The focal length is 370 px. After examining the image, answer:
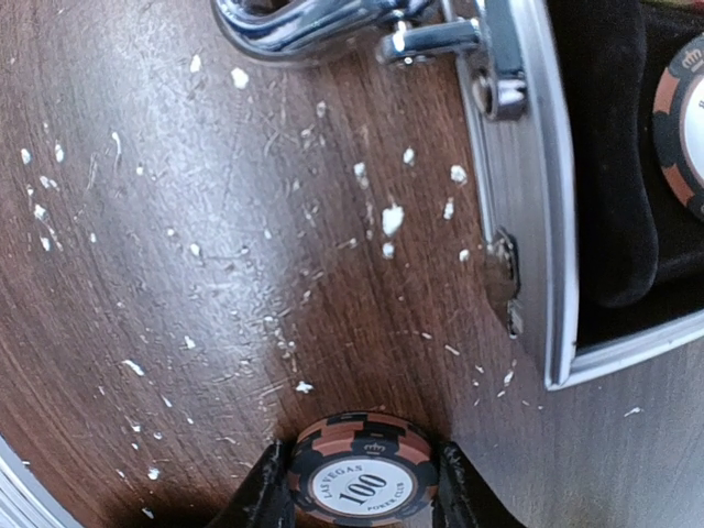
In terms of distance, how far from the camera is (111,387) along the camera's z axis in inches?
3.42

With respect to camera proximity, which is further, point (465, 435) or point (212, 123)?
point (465, 435)

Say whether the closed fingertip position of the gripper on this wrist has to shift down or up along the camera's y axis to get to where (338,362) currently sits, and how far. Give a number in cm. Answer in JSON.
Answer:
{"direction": "up", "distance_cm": 3.2}

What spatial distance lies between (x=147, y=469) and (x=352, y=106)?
12.5 centimetres

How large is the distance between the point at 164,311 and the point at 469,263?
0.226 feet

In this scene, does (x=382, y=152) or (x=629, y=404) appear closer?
(x=382, y=152)

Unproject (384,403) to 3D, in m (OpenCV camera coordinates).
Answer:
(0.007, 0.034, 0.086)

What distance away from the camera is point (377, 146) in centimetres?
6.7

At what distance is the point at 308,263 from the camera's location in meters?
0.075

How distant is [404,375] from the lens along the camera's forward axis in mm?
84

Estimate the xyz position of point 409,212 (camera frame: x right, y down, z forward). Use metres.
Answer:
(0.010, -0.009, 0.071)

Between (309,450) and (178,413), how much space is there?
3.9 centimetres

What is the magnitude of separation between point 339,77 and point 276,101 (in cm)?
1.2

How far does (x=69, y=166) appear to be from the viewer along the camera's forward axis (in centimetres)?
6.7

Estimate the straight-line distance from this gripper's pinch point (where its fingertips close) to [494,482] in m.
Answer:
0.045

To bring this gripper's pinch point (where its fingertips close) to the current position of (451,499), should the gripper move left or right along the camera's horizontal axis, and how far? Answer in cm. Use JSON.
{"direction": "right", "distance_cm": 1.9}

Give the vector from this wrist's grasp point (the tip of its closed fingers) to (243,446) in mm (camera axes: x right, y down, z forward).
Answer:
(-33, -3, 0)

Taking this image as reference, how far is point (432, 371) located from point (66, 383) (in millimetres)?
109

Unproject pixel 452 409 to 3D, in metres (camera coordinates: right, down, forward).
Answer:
(0.024, 0.037, 0.087)

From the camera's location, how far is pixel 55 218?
0.071 m

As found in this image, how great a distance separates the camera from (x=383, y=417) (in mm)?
86

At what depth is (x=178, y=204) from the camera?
7.0 centimetres

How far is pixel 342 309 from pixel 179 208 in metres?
0.040

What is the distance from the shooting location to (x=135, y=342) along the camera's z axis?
82 millimetres
